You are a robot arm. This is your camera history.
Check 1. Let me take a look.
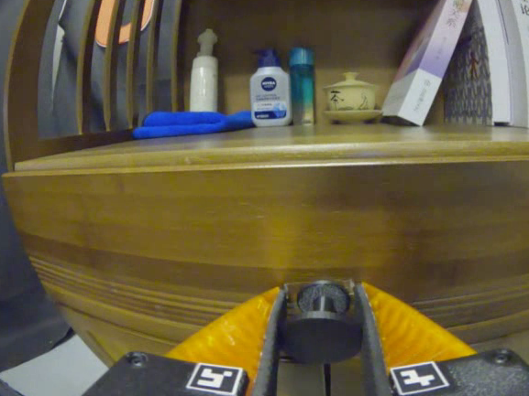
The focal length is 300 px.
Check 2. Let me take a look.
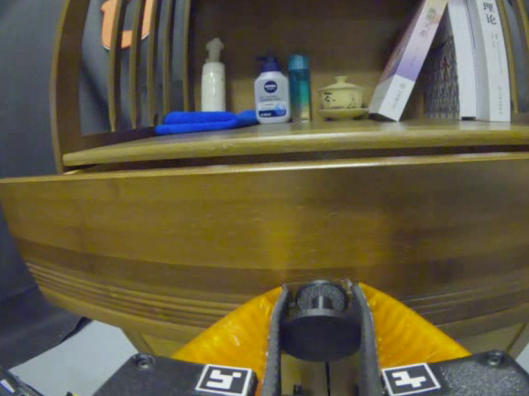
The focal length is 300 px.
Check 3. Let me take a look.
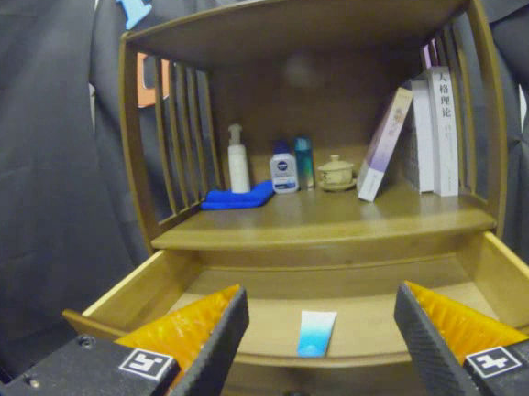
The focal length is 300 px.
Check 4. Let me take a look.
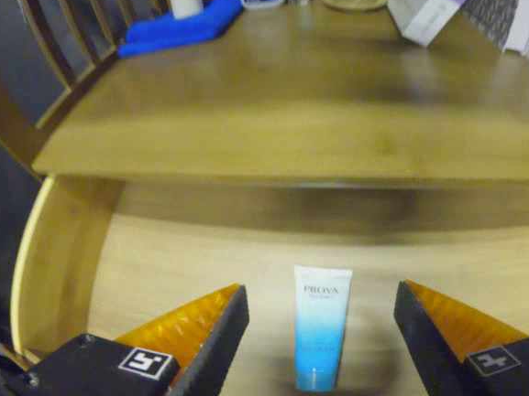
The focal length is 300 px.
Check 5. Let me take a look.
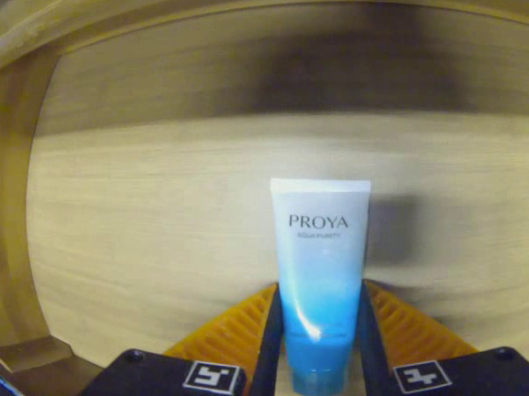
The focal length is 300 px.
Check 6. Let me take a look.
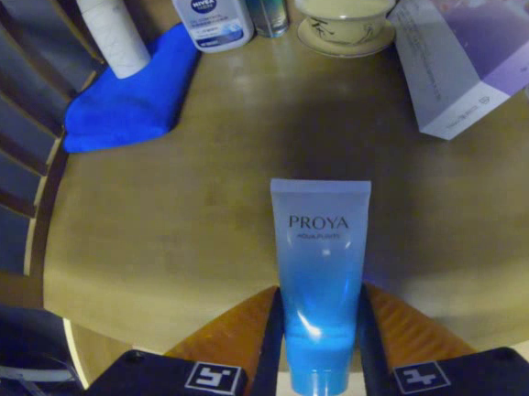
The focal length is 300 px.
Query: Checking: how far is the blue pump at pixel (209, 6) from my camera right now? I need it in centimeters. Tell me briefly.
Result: Approximately 18.7 centimetres.
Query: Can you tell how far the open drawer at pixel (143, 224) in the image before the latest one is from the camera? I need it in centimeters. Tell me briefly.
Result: Looks like 16.2 centimetres.
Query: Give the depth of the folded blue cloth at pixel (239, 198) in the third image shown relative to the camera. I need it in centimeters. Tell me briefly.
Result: Somewhere near 60.7 centimetres.
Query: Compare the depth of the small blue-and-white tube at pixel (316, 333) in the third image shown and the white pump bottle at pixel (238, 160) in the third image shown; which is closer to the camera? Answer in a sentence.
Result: That would be the small blue-and-white tube.
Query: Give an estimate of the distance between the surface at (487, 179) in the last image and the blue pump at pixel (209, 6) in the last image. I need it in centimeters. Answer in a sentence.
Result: That's roughly 25.2 centimetres.
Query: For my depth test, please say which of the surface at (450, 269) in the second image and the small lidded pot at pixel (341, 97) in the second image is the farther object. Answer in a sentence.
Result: The small lidded pot at pixel (341, 97) in the second image is more distant.
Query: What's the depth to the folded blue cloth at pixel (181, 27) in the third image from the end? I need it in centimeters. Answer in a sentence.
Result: That's 26.3 centimetres.
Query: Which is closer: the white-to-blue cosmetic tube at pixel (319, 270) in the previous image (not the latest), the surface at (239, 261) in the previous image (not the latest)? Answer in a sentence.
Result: The white-to-blue cosmetic tube at pixel (319, 270) in the previous image (not the latest) is in front.
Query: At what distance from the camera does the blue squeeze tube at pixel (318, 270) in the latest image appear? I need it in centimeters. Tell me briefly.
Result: Roughly 11.7 centimetres from the viewpoint.
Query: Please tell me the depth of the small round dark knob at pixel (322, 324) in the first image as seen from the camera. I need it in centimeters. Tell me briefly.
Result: 10.5 centimetres.
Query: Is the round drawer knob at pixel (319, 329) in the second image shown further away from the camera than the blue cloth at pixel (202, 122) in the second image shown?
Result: nope
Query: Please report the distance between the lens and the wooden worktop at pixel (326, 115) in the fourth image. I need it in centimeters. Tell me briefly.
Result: Roughly 17.2 centimetres.
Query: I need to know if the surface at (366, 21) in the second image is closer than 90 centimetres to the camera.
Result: yep
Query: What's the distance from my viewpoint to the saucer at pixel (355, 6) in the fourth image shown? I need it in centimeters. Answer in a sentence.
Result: Its depth is about 25.5 centimetres.
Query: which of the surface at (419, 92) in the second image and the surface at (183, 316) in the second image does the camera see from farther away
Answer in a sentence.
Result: The surface at (419, 92) in the second image is deeper.
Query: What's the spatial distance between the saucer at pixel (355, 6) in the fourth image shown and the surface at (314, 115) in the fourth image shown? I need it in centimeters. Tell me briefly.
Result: Close to 21.7 centimetres.
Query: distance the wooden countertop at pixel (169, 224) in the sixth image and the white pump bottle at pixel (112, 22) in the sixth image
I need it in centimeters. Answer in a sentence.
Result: It comes to 23.6 centimetres.
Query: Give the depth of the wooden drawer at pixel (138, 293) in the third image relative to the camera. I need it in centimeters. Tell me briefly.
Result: Somewhere near 37.1 centimetres.
